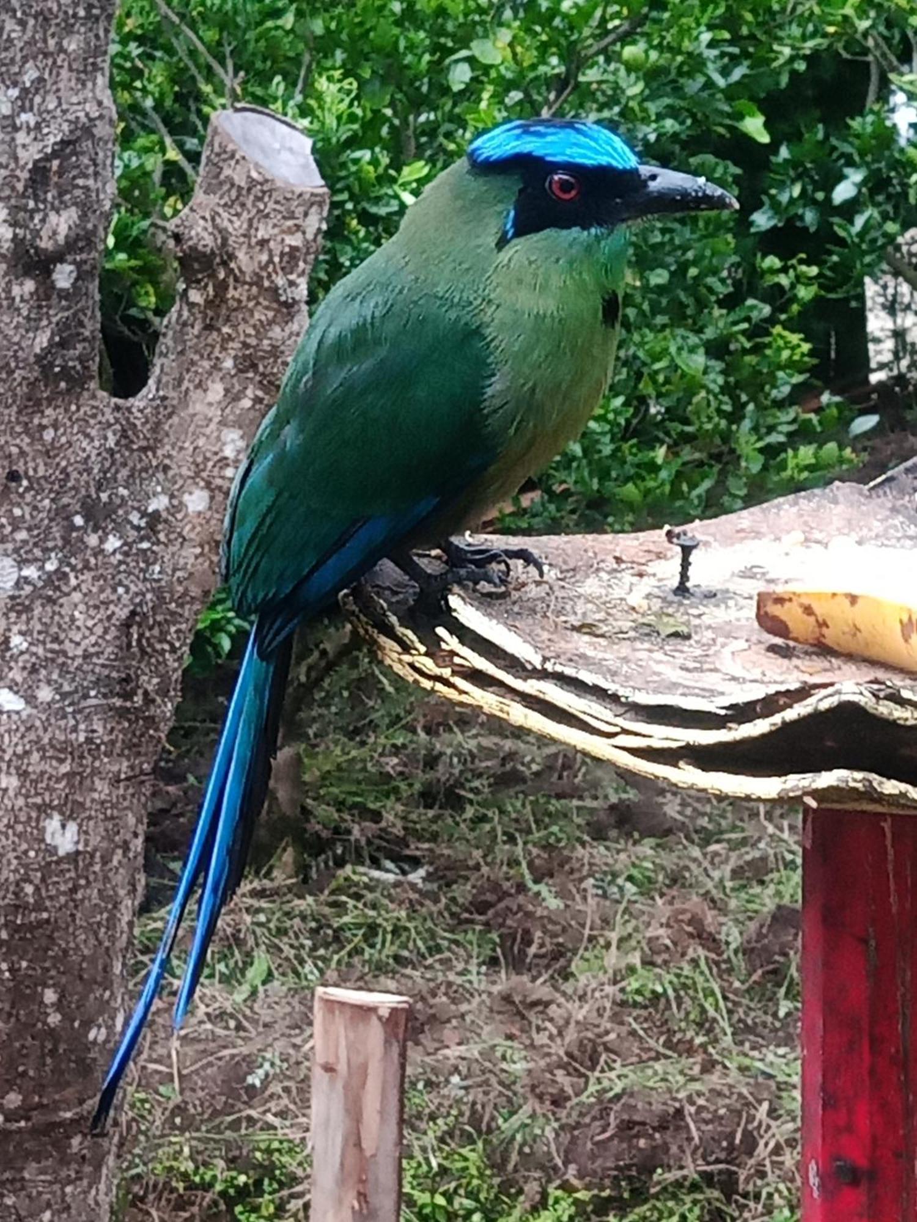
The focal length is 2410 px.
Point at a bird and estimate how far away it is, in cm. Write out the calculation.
Location: (413, 434)
Edges: (90, 1123), (589, 126)
Size in the image = √((589 - 90)² + (1123 - 126)²) = 1115 px
Real size ≈ 41.0 cm
Distance from the camera = focal length × real size / size in the image = 2410 × 41.0 / 1115 = 88.6 cm
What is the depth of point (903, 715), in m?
0.623
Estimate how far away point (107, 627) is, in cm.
97.6
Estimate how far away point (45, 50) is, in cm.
94.9
